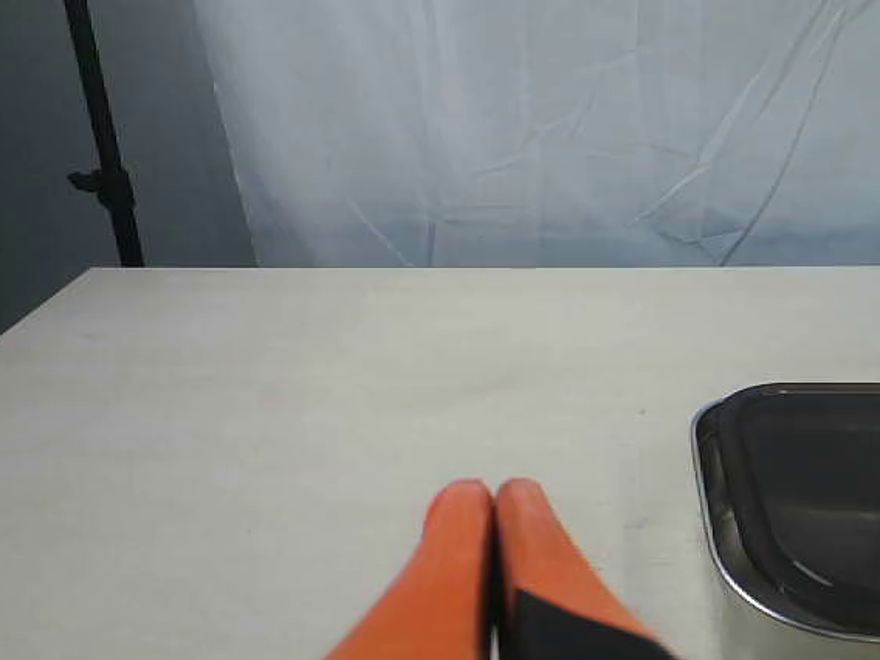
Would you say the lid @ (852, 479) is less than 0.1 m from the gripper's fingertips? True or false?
False.
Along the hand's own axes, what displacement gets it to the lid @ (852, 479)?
0.150 m to the right, 0.094 m down and 0.176 m forward.
